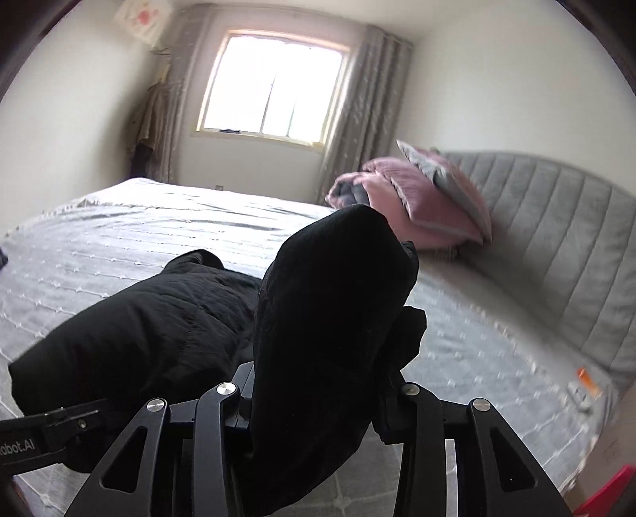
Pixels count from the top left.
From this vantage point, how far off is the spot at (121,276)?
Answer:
Around 345mm.
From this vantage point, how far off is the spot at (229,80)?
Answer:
Around 1790mm.
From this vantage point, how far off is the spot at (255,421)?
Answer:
Around 73mm.
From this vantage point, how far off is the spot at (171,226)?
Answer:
Around 640mm.
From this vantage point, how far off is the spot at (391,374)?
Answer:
Around 92mm.
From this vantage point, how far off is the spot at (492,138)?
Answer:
Around 1036mm.
